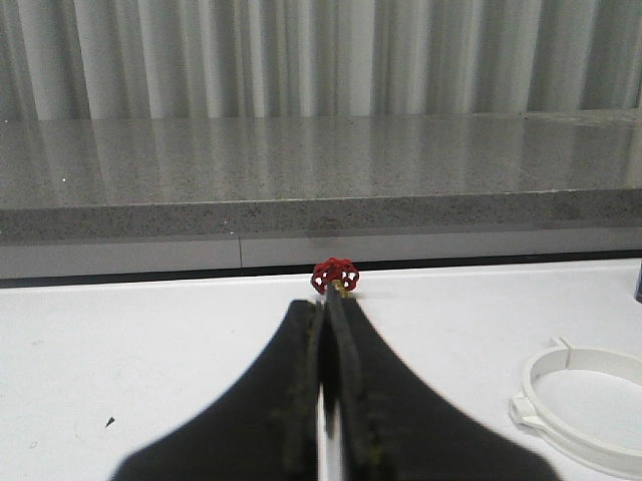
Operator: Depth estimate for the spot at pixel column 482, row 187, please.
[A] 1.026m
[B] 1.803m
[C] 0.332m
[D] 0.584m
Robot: D
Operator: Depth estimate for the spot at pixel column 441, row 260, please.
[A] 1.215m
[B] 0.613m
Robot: B
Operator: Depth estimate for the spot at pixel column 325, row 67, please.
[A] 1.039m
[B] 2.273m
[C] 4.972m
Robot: A
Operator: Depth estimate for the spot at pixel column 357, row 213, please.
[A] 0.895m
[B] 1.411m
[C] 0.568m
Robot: C
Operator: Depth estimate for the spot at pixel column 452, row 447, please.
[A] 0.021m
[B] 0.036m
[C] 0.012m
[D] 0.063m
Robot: D
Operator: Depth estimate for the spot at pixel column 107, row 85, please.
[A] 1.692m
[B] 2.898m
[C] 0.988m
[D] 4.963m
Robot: C
